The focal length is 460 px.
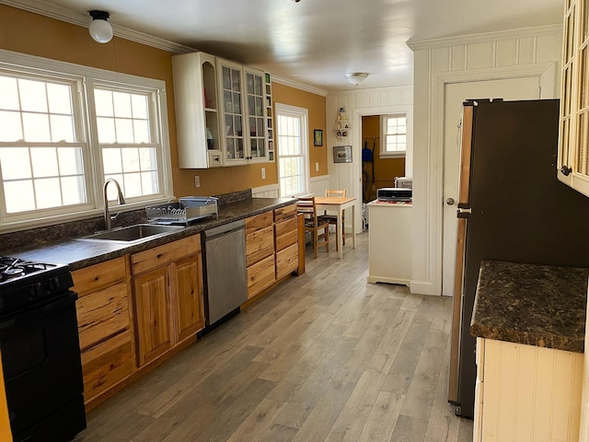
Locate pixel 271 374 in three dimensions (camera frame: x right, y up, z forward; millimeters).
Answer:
(-143, -975, 2916)

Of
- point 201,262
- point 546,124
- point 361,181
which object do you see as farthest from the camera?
point 361,181

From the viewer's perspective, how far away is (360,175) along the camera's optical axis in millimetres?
7473

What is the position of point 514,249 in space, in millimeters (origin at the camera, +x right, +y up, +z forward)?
(1047, -133, 2178)

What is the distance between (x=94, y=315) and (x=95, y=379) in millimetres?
356

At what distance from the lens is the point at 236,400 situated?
2629mm

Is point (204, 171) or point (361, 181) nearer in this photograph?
point (204, 171)

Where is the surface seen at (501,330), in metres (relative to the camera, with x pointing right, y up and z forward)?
(0.63, -0.33, 1.40)

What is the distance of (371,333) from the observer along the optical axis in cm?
350

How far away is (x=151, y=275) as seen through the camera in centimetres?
286

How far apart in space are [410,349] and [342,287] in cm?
149

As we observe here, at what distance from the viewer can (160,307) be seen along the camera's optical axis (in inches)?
116

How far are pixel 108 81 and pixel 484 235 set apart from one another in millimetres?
2753

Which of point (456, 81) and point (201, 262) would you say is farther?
point (456, 81)

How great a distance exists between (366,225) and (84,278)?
19.9 ft

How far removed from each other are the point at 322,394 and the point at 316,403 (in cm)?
10

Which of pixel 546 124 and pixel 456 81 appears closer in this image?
pixel 546 124

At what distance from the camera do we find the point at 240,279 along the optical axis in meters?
3.87

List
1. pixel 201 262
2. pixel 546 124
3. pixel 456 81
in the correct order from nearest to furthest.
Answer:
1. pixel 546 124
2. pixel 201 262
3. pixel 456 81

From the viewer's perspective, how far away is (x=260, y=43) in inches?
157

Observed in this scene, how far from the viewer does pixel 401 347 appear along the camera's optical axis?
3.25 meters

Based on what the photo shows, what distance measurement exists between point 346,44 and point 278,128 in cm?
215

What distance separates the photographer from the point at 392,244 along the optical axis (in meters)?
4.64
